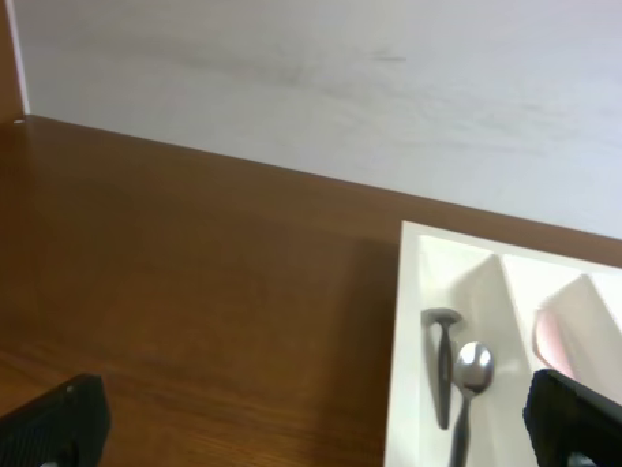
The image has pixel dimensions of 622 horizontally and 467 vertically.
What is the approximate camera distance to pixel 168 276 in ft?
1.299

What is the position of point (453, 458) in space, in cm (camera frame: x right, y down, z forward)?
(8.9, 14.0, 27.2)

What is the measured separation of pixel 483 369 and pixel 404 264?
3.96 inches

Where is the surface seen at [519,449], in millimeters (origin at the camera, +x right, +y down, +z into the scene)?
(126, 131, 262)

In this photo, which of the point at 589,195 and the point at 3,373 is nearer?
the point at 3,373

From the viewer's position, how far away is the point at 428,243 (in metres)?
0.417

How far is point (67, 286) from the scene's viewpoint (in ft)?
1.205

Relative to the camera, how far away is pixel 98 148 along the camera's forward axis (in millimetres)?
619

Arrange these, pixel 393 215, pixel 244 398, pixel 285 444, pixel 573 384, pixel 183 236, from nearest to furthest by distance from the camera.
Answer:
pixel 573 384 → pixel 285 444 → pixel 244 398 → pixel 183 236 → pixel 393 215

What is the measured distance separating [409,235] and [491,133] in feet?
0.801

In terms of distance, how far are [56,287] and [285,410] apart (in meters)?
0.217

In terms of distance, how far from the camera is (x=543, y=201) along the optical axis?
59.0 centimetres

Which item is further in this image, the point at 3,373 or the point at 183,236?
the point at 183,236

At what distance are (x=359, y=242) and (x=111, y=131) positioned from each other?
0.429 meters

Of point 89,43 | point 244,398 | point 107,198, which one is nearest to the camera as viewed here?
point 244,398

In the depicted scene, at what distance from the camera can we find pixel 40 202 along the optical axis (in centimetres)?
47.4

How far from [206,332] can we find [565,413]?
0.964 ft

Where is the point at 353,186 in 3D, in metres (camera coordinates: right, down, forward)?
(0.060, -0.065, 0.614)

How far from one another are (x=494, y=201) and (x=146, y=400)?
19.72 inches

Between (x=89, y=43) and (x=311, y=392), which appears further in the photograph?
(x=89, y=43)

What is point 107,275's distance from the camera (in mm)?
385

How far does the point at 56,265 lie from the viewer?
388mm

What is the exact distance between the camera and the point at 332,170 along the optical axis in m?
0.623
